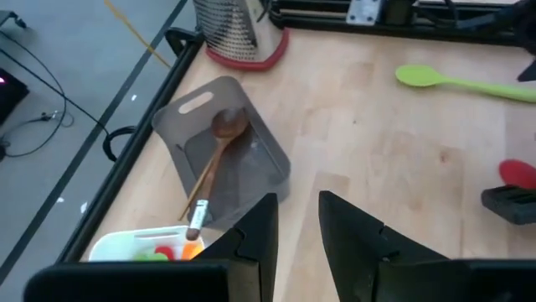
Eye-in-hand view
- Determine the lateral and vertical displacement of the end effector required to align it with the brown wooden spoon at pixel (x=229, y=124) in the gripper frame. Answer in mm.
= left by 73, then down by 42
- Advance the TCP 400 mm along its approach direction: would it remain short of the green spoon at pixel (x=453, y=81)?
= nope
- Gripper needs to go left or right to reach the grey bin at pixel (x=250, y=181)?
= left
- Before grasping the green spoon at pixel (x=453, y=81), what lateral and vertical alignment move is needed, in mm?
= right by 265, then up by 20
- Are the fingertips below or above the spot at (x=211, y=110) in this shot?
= below
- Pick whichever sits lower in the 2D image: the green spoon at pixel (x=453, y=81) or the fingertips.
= the fingertips
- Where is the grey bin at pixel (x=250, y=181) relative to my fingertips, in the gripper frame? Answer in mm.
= left by 40, then down by 120, then forward by 267
